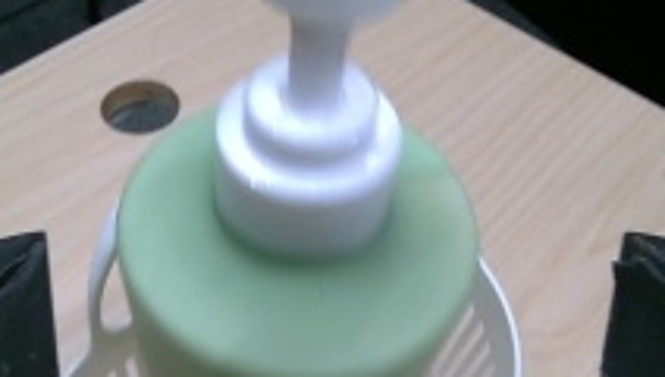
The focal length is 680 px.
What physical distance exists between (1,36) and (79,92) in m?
1.137

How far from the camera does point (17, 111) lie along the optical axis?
1.347 ft

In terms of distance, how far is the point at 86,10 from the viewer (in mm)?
1482

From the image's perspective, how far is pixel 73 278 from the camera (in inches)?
13.36

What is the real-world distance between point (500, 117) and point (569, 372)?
178 millimetres

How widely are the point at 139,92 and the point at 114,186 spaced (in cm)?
8.0

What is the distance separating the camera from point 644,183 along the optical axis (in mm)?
430

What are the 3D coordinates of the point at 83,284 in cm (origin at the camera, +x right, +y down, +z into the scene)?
(-12.8, 4.9, 33.7)

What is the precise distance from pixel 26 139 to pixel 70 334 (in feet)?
0.459

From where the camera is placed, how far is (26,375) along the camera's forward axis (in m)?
0.082

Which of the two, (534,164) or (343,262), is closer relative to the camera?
(343,262)

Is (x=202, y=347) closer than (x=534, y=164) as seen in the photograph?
Yes

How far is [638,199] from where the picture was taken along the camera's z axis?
1.382 feet

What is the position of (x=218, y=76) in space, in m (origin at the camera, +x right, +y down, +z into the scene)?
(-0.076, -0.073, 0.450)

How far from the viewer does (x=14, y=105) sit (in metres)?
0.414

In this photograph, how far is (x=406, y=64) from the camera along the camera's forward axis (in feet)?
1.571

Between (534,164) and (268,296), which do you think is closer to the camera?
(268,296)
